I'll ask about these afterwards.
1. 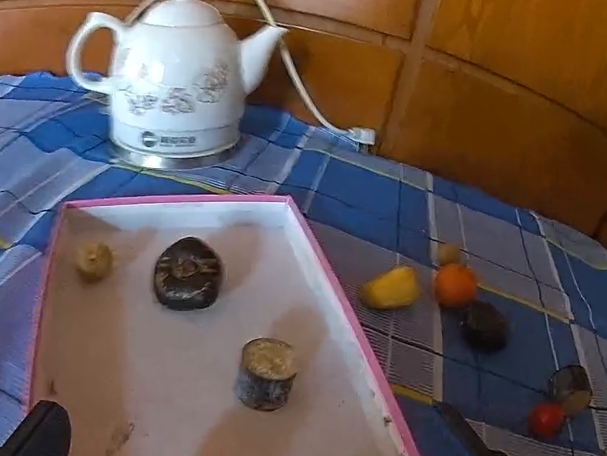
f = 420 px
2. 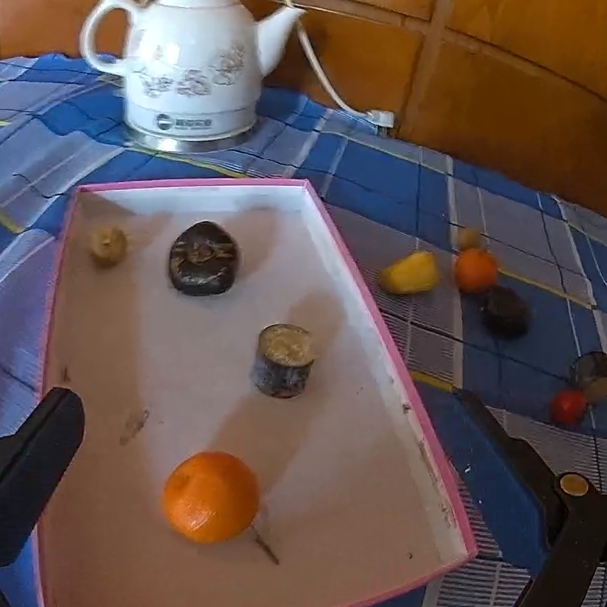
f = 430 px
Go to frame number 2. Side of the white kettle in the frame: left.
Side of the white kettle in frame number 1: left.
